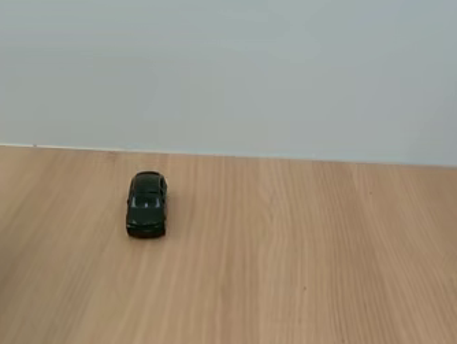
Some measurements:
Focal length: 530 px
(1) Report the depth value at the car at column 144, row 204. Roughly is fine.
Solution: Depth: 38 centimetres.
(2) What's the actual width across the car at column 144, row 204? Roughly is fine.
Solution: I'd estimate 3 centimetres.
